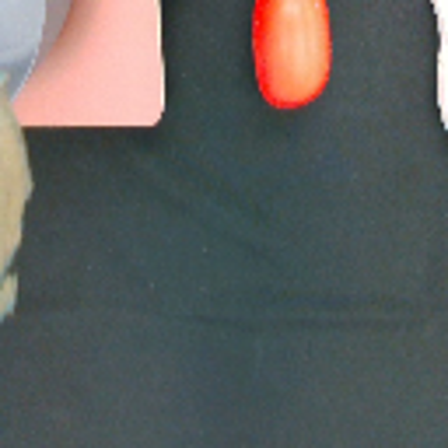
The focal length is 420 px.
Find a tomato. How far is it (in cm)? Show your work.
Location: (292, 50)
Endpoints: (253, 54), (330, 54)
Span in pixels = 330 - 253 = 77 px
Actual span ≈ 5.0 cm
Depth = focal length × actual span / span in pixels = 420 × 5.0 / 77 = 27.3 cm
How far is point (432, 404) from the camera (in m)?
0.419
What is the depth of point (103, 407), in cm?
40.2
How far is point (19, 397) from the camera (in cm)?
39.4
